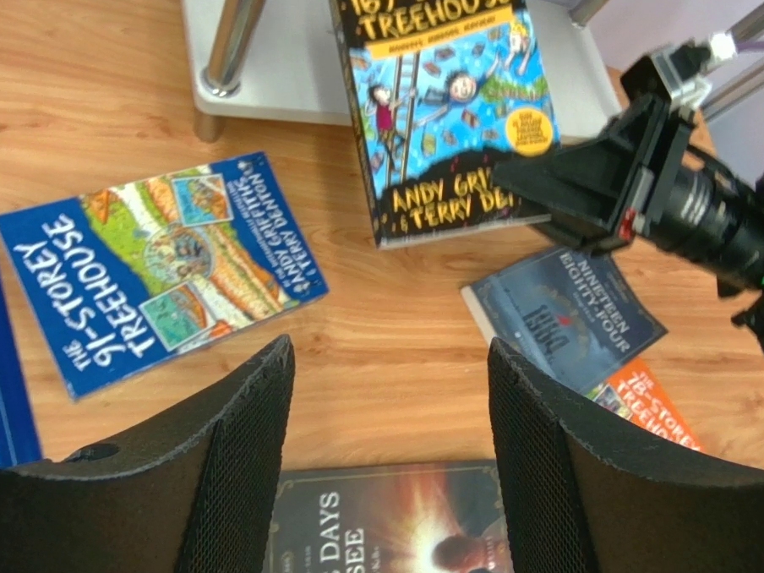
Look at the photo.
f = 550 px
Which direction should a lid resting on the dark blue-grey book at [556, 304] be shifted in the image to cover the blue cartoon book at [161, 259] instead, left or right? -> Left
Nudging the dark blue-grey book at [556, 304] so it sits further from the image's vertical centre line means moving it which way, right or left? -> Right
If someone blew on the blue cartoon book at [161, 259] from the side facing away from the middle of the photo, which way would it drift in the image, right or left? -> Right
